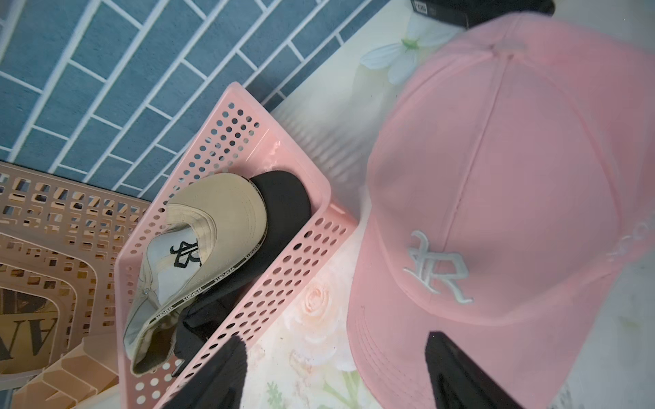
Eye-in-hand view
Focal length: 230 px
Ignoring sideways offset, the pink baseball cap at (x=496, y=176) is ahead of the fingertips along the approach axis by 41 mm.
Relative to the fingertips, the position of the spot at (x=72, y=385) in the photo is lower.
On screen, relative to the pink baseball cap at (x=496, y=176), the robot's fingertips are lower.
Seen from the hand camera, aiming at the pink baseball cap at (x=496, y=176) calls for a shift up.
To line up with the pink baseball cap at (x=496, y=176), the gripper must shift right.
